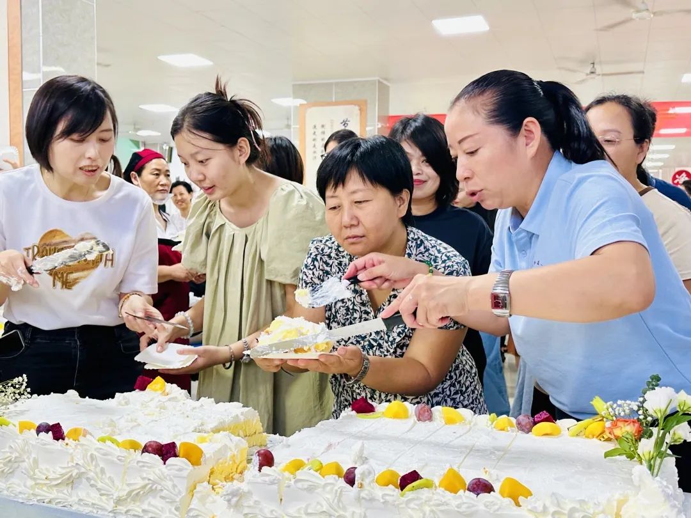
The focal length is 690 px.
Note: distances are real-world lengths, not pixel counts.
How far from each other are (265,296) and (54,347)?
25.8 inches

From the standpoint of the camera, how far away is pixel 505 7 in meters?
6.81

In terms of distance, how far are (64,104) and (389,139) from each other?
993mm

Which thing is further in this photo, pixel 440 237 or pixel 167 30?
pixel 167 30

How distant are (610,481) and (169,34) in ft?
25.5

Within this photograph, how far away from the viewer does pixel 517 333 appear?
1629 millimetres

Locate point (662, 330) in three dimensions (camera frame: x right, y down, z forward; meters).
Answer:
(0.67, 0.15, 1.45)

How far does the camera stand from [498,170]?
1.53 metres

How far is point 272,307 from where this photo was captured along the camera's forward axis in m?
2.26

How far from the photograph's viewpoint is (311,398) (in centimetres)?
221

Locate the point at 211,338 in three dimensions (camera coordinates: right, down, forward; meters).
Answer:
(-0.45, 0.27, 2.30)

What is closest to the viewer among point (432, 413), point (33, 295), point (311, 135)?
point (432, 413)

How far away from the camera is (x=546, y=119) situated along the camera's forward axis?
1541mm

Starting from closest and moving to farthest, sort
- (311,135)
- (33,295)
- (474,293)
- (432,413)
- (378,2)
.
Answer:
(474,293) < (432,413) < (33,295) < (378,2) < (311,135)

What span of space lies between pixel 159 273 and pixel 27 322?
1.13 m

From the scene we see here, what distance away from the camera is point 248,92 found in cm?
1149

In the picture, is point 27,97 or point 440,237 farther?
point 27,97

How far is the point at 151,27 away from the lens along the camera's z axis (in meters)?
7.71

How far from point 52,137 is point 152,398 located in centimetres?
86

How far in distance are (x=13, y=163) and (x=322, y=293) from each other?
260cm

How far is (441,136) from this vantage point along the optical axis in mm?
2789

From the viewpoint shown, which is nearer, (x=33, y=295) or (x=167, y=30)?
(x=33, y=295)

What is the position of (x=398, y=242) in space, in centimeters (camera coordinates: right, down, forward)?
(16, -5, 204)
